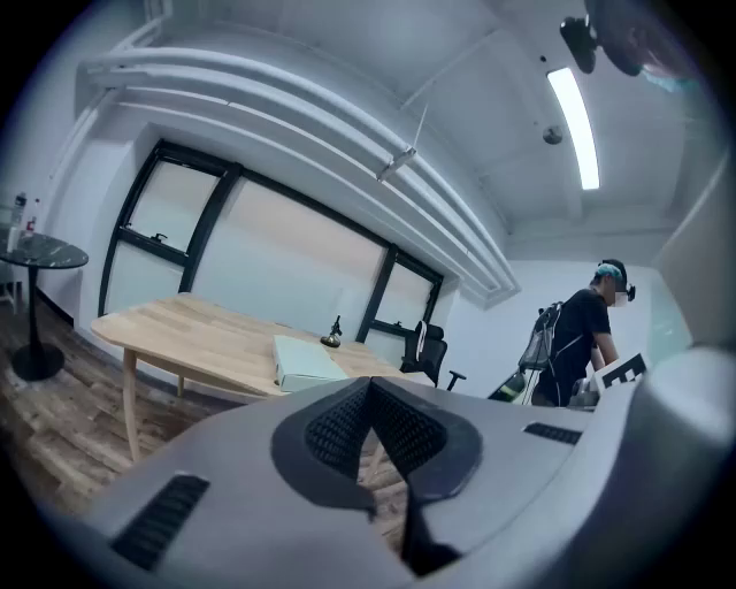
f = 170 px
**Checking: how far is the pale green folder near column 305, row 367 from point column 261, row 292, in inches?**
41.8 in

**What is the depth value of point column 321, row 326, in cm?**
156.7 cm

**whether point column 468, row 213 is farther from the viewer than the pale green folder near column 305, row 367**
yes

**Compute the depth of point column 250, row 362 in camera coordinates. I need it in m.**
0.495 m

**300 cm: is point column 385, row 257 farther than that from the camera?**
no

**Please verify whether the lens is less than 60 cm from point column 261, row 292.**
no

